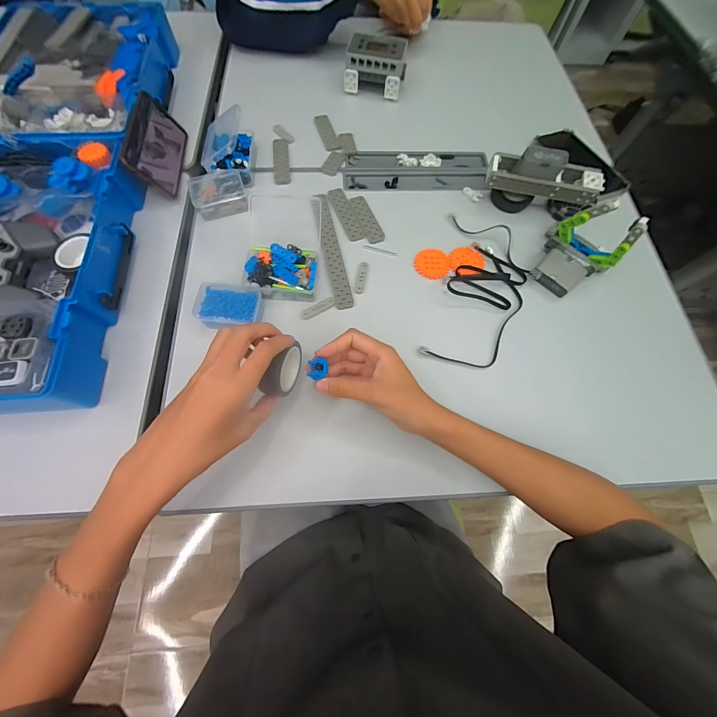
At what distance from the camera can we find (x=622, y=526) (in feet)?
0.904

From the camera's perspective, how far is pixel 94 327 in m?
0.355

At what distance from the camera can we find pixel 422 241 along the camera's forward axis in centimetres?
44.9

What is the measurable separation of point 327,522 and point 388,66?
0.767m

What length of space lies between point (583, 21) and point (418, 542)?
249.9 cm

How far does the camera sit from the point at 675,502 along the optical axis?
0.883 metres

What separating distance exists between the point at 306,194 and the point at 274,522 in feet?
1.620

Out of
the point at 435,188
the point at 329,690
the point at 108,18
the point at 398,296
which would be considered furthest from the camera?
the point at 108,18

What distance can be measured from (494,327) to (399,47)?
531 mm

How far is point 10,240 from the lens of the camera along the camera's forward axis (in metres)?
0.369

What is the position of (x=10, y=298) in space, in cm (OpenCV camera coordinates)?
(-39.5, -6.8, 34.6)

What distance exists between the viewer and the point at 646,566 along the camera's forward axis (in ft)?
0.824

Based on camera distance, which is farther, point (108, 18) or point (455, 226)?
point (108, 18)

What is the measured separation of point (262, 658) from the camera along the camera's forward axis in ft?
0.899

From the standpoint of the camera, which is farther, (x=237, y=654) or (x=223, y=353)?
(x=237, y=654)

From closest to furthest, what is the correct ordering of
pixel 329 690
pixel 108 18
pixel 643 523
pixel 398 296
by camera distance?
pixel 329 690 → pixel 643 523 → pixel 398 296 → pixel 108 18

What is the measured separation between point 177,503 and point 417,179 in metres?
0.564

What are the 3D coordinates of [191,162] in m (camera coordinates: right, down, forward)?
(-0.275, -0.321, 0.500)

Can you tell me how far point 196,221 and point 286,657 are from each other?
538 millimetres

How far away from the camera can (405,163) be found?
0.513m

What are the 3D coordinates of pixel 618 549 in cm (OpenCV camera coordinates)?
(23.2, 17.1, 27.2)

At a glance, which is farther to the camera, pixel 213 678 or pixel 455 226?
pixel 455 226

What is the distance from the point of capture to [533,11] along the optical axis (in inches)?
59.39
